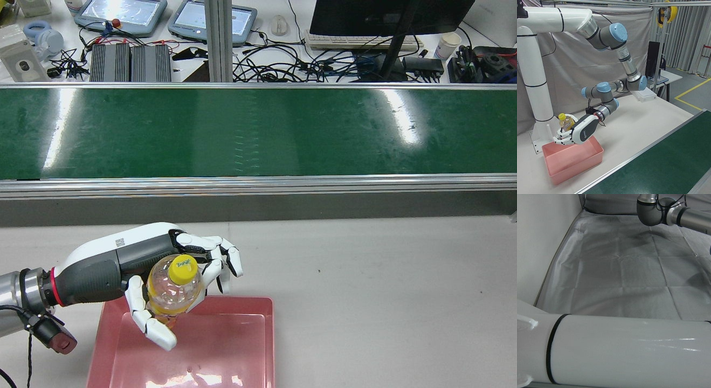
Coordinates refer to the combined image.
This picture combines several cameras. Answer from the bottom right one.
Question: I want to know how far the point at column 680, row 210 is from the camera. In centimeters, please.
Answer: about 87.2 centimeters

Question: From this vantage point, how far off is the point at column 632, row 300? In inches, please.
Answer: about 26.3 inches

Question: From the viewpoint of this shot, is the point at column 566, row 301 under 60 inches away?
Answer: yep

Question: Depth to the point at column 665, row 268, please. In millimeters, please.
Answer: about 806 millimeters

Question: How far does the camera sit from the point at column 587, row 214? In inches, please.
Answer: about 46.0 inches

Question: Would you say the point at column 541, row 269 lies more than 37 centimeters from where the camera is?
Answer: yep

